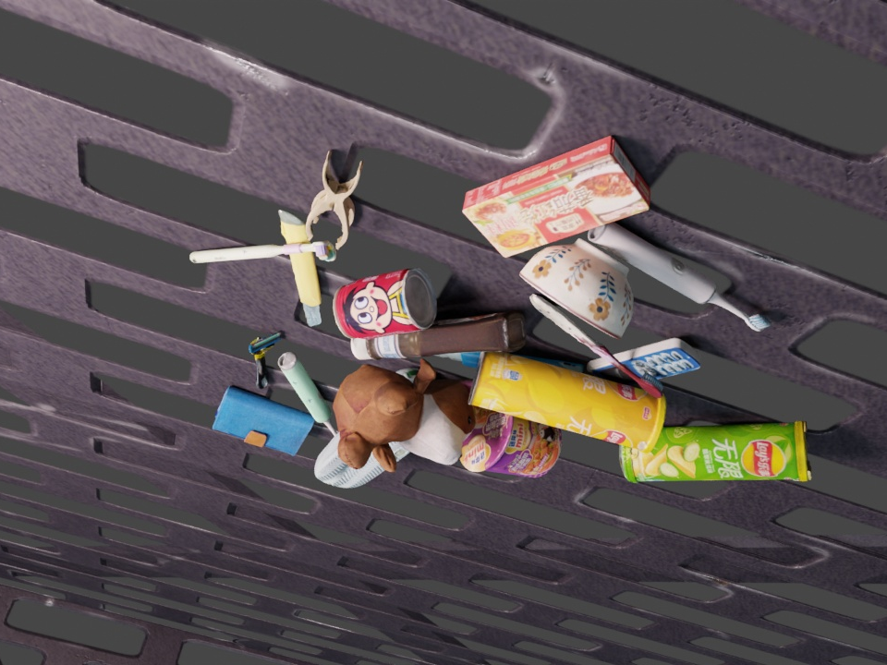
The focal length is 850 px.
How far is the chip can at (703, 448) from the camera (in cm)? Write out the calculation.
Opposite edges: (618, 452), (807, 452)
True size parallel to the image plane ≈ 23.1 cm
Size in pixels = 807 - 618 = 189 px
Depth = focal length · true size / size in pixels = 850 · 23.1 / 189 = 103.9 cm
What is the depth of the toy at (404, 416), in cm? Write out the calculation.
Opposite edges: (334, 415), (474, 415)
True size parallel to the image plane ≈ 16.3 cm
Size in pixels = 474 - 334 = 140 px
Depth = focal length · true size / size in pixels = 850 · 16.3 / 140 = 99.0 cm
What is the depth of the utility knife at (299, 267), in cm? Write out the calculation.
Opposite edges: (285, 210), (317, 325)
True size parallel to the image plane ≈ 13.0 cm
Size in pixels = √((317 - 285)² + (325 - 210)²) = 119 px
Depth = focal length · true size / size in pixels = 850 · 13.0 / 119 = 92.9 cm
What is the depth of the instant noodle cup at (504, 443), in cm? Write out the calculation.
Opposite edges: (465, 438), (559, 457)
True size parallel to the image plane ≈ 12.0 cm
Size in pixels = √((559 - 465)² + (457 - 438)²) = 96 px
Depth = focal length · true size / size in pixels = 850 · 12.0 / 96 = 106.2 cm
